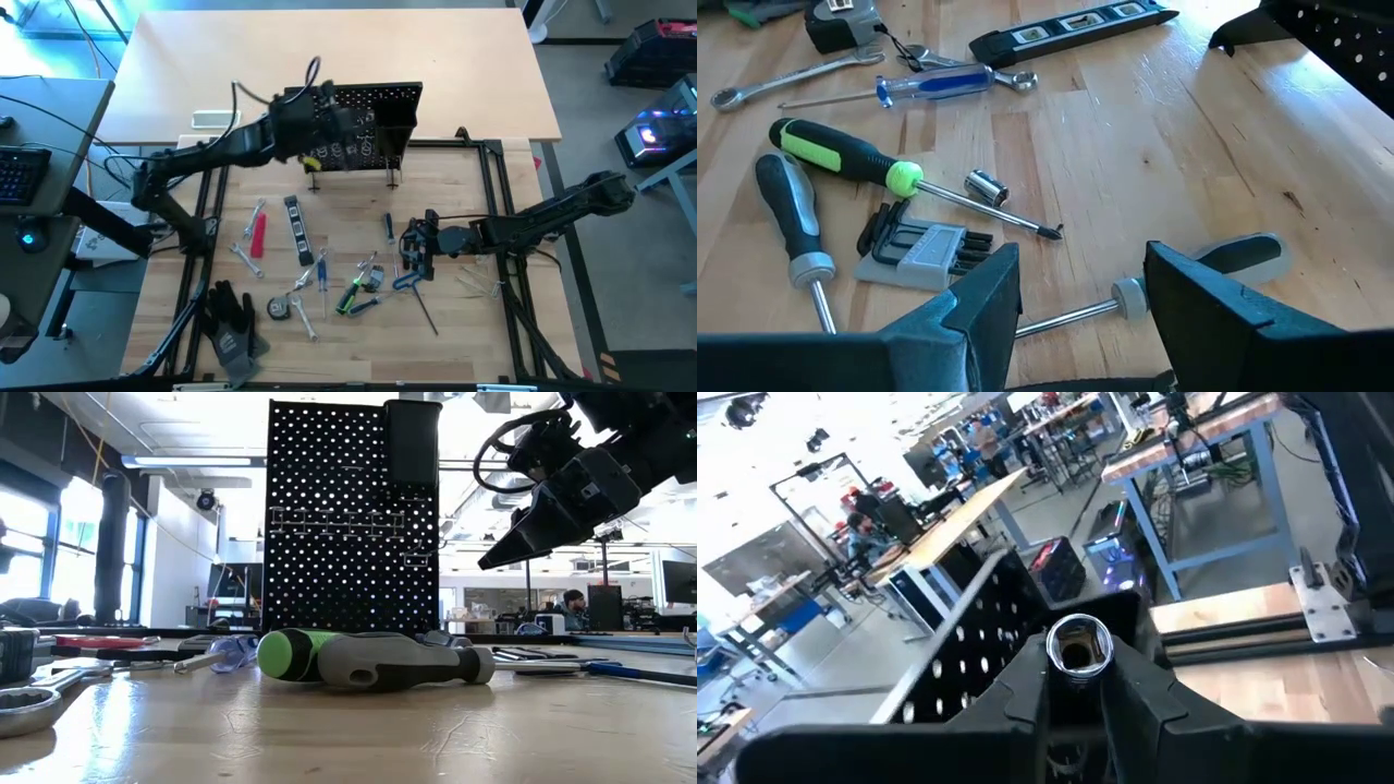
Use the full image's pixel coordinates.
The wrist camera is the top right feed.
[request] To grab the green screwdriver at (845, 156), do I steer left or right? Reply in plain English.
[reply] From what I can see, left.
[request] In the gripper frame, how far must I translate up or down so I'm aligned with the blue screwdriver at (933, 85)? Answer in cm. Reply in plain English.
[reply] About 4.0 cm up.
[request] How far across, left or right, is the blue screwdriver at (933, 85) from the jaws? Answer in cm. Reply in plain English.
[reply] 11.0 cm to the left to line up with the blue screwdriver at (933, 85).
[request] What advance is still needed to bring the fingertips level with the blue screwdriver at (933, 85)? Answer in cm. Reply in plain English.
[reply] 20.8 cm ahead.
